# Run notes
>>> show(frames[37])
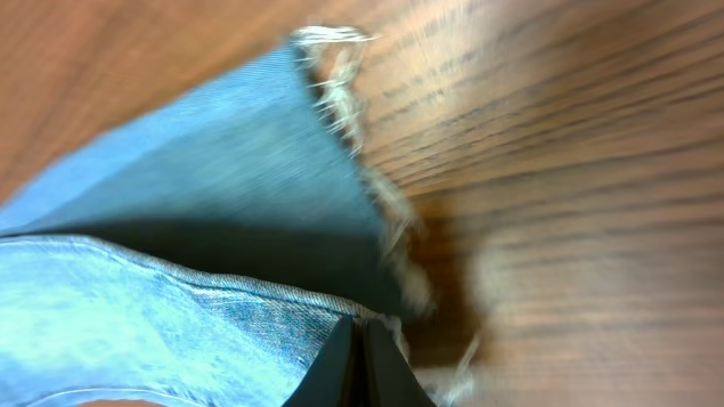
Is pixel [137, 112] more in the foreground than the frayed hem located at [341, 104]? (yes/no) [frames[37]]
No

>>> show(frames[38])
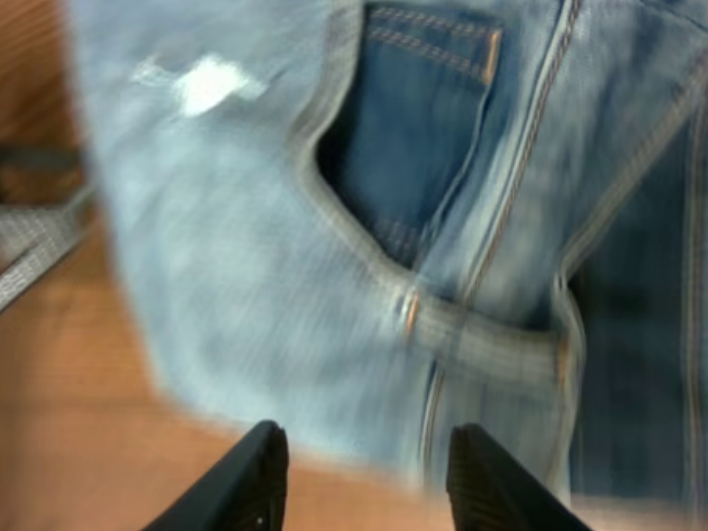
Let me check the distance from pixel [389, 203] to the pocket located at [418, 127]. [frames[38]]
31mm

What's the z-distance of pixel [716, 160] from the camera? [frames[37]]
108mm

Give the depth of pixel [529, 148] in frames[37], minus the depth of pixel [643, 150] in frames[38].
-34mm

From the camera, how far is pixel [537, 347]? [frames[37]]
159mm

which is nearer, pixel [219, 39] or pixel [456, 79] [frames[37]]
Pixel [456, 79]

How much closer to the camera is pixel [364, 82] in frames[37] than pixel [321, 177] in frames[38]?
78mm

